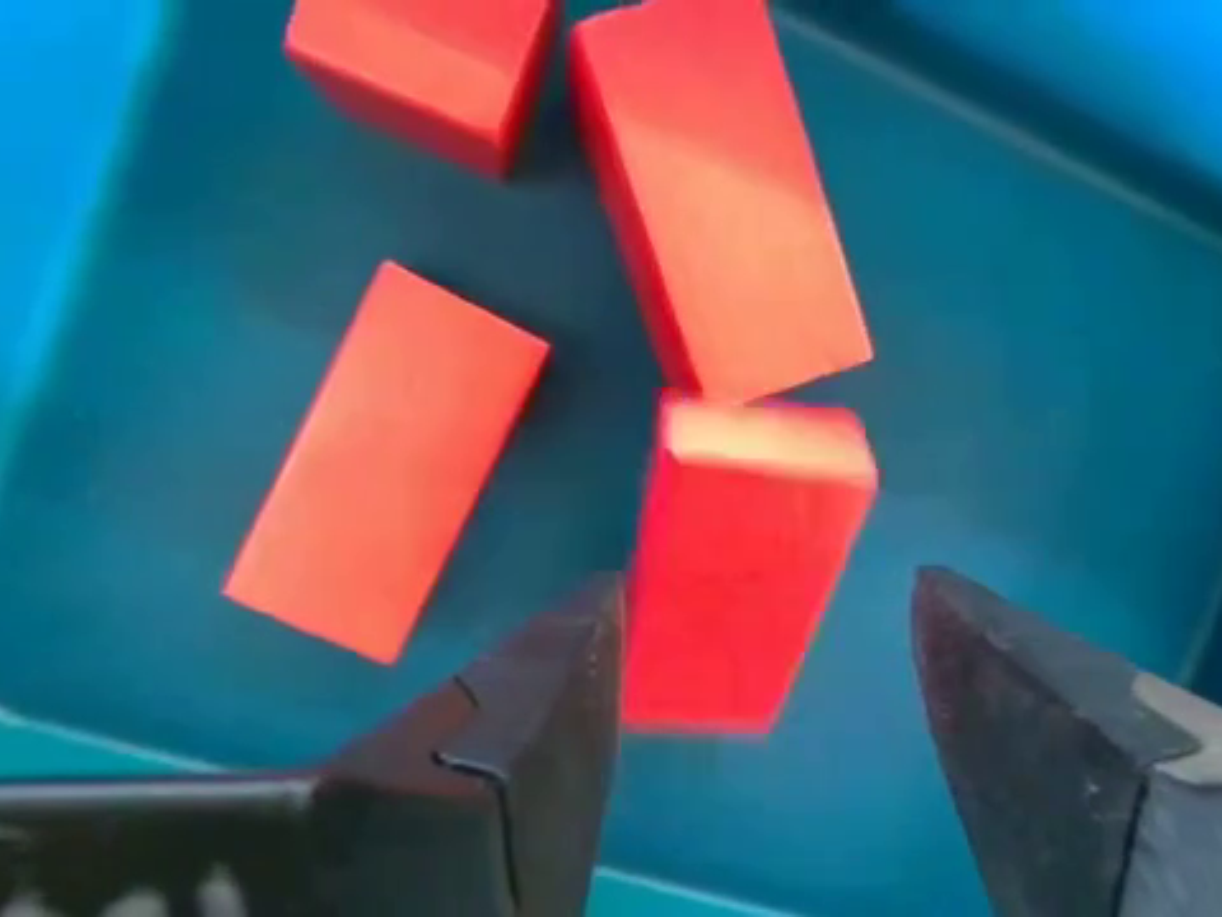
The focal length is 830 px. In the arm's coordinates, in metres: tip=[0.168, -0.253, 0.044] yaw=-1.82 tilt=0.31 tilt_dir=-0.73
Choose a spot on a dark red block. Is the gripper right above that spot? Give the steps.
Dark red block: at (744, 561)
Spot straight below the gripper: (760, 582)
Gap right in the image ≈ -0.002 m
Gap up in the image ≈ 0.003 m
Image right, in the arm's axes = (cos(yaw), sin(yaw)) = (cos(-1.82), sin(-1.82)) = (-0.247, -0.969)
Image up, in the arm's axes = (-sin(yaw), cos(yaw)) = (0.969, -0.247)
Move = gap right × image right + gap up × image up = -0.002 × (-0.247, -0.969) + 0.003 × (0.969, -0.247) = (0.003, 0.001) m
Target = tip + move = (0.168, -0.253) + (0.003, 0.001) = (0.171, -0.252) m
Length of the move = √(0.003² + 0.001²) = 0.003 m
Lined up (within 0.02 m)? 0.003 < 0.02, so yes
